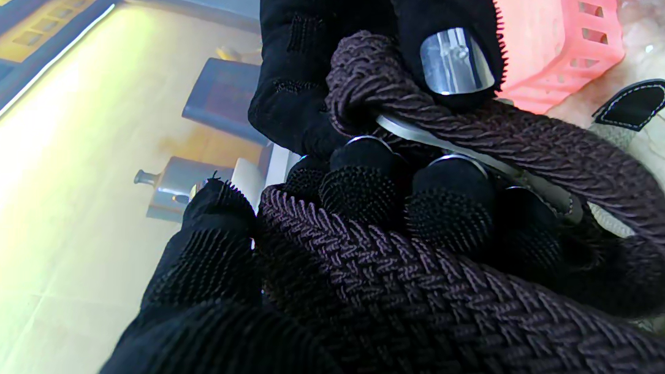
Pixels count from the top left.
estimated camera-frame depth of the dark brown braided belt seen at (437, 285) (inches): 3.2
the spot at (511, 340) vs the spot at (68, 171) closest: spot at (511, 340)
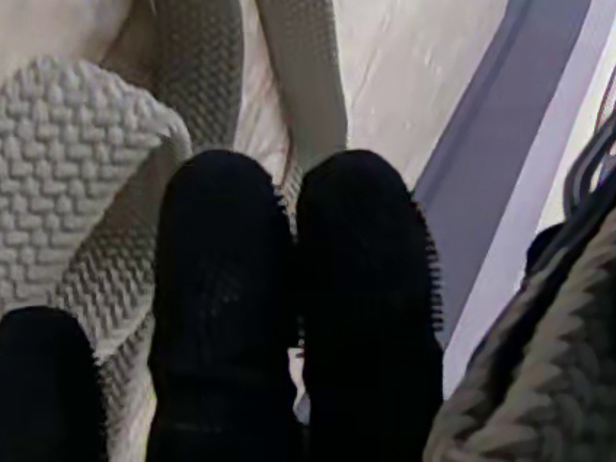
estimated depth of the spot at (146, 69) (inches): 11.4
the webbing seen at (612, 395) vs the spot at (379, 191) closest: webbing seen at (612, 395)
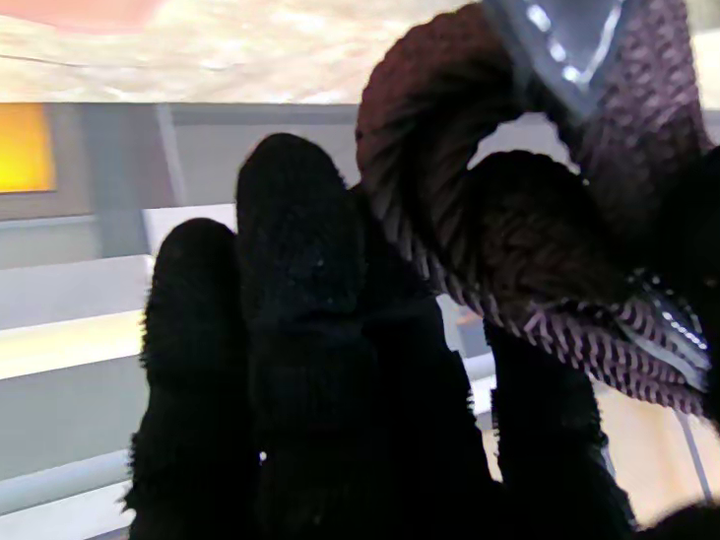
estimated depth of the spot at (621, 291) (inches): 3.1
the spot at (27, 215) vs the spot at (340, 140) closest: spot at (27, 215)
